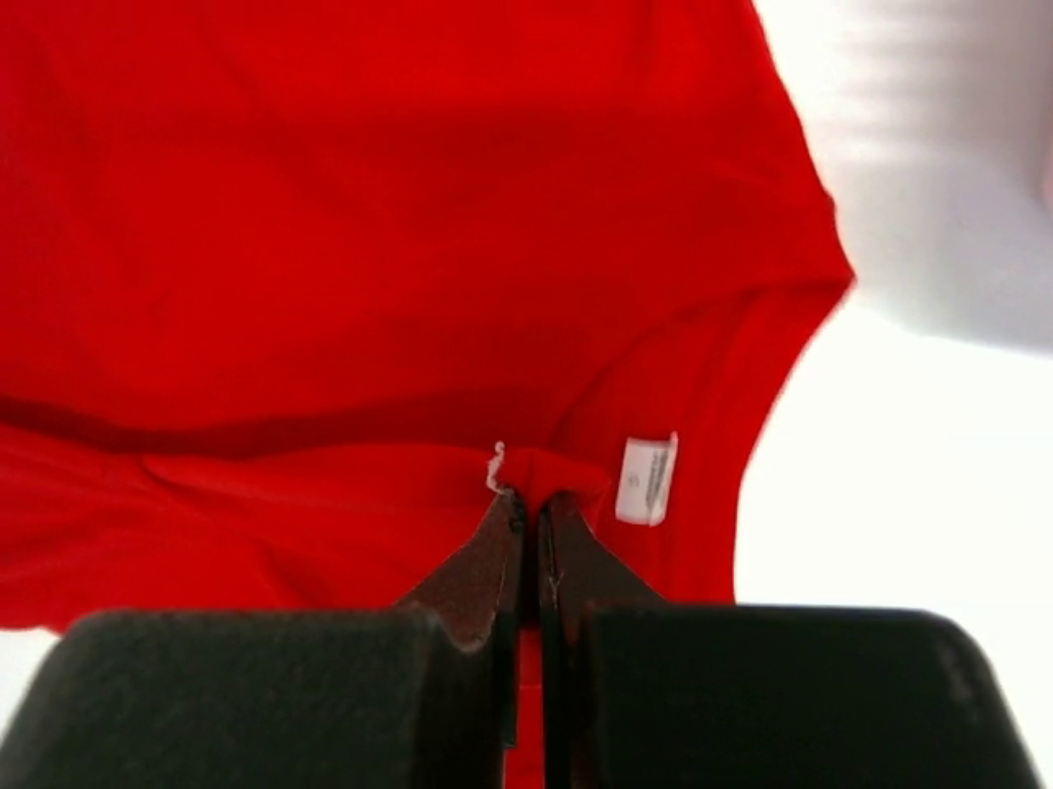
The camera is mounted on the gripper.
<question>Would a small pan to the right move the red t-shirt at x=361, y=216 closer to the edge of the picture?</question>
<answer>Yes</answer>
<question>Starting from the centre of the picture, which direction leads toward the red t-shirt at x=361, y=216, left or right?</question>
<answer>Left</answer>
